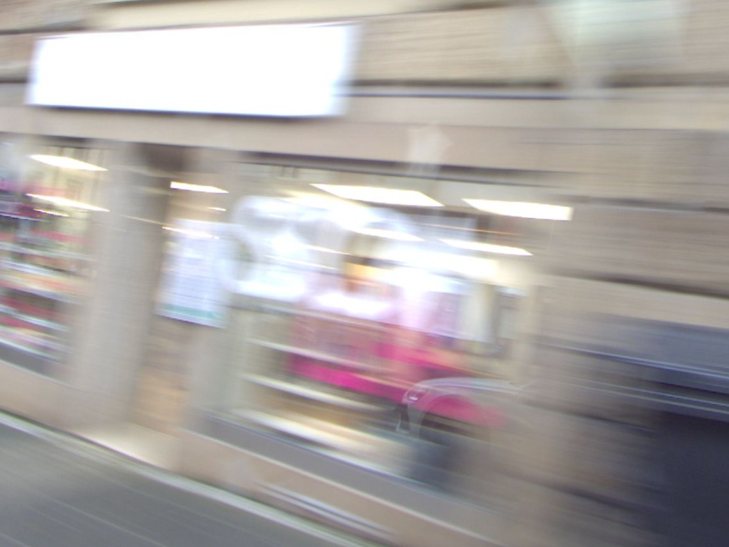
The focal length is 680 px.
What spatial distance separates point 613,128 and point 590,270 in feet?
2.40

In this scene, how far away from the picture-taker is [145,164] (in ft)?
18.4

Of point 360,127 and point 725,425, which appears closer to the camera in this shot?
point 725,425

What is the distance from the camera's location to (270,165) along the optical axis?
185 inches

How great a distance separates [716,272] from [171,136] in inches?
149

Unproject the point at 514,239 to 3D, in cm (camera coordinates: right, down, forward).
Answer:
(173, -37, 791)

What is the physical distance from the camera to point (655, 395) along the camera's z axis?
2.31 meters

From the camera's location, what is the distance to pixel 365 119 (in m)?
4.37

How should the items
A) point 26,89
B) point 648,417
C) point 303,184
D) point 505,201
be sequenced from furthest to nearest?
point 26,89, point 303,184, point 505,201, point 648,417

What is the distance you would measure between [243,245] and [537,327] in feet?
7.51

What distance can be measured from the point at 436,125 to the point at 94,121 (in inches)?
121

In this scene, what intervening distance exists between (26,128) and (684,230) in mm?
5384

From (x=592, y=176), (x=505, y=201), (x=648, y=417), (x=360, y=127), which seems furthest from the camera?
(x=505, y=201)

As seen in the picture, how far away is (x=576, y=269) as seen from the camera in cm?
359

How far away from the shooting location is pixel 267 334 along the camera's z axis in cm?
531

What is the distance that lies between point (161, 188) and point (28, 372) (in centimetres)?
188

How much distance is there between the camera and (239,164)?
4858 millimetres

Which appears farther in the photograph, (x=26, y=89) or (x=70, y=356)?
(x=26, y=89)

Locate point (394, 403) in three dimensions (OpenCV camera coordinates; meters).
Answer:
(0.23, 0.96, 5.18)

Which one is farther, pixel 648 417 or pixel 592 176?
pixel 592 176

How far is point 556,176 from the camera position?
3.67m

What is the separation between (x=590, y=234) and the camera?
354cm

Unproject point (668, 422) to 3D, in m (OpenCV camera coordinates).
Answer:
(1.04, 0.49, 2.35)
